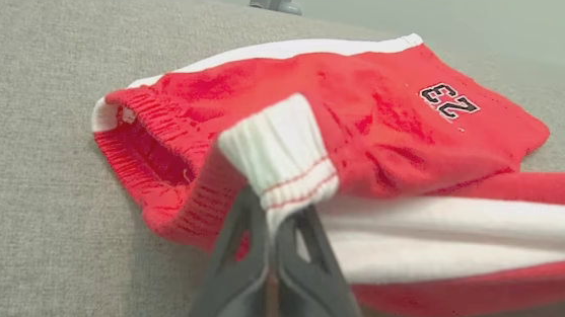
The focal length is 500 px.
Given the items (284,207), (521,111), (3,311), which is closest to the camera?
(284,207)

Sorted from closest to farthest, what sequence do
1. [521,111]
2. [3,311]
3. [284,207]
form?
[284,207] < [3,311] < [521,111]

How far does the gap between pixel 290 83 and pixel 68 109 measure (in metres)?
0.126

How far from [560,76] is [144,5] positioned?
1.370 feet

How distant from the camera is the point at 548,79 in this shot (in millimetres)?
504

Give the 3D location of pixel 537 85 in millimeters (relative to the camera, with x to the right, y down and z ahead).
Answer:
(239, -69, 477)

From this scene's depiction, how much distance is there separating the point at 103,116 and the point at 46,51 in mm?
76

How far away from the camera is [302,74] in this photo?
1.037 feet

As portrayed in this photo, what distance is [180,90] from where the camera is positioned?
254 mm

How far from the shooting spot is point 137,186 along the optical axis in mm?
219

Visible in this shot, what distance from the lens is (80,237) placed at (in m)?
0.199

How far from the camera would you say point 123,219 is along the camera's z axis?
212 millimetres

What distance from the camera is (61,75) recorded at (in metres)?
0.270

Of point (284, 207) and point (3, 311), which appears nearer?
point (284, 207)

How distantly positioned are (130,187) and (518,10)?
2.729 feet

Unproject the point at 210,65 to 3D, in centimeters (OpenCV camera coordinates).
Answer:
(-4.4, -5.8, 30.7)

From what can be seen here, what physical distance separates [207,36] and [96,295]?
0.219m

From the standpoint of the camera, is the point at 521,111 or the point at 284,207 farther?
the point at 521,111

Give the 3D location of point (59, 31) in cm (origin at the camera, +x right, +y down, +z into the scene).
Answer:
(-13.8, -7.9, 30.3)

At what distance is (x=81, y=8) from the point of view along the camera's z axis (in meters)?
0.337

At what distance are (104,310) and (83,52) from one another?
17.3 cm

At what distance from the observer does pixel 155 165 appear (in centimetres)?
22.8

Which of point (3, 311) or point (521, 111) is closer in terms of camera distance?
point (3, 311)
